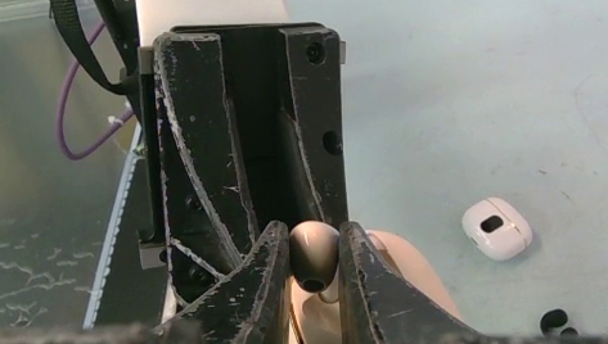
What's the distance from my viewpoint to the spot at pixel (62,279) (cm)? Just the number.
50.7
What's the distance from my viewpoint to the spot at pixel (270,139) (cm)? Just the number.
21.2
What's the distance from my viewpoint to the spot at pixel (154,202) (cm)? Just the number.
21.9
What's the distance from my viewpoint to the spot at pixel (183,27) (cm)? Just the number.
20.4
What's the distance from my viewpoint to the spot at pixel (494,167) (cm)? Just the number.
51.0
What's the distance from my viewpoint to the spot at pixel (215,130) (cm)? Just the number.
18.5
